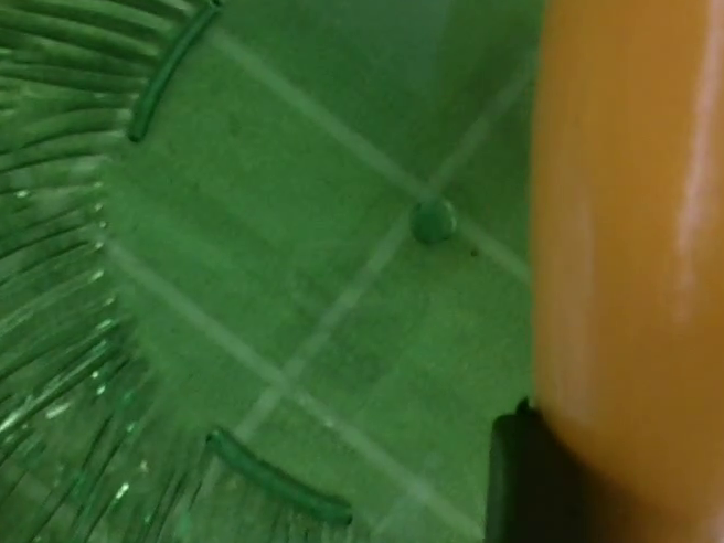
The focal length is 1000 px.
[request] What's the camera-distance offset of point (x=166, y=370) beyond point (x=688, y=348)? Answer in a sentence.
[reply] My estimate is 73 millimeters.
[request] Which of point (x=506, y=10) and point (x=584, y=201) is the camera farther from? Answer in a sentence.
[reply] Point (x=506, y=10) is further.
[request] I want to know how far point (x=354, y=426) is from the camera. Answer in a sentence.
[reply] It's 172 millimeters away.
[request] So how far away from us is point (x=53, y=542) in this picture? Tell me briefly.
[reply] Somewhere near 166 millimeters.
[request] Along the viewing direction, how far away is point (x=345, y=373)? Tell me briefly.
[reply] About 173 millimeters from the camera.
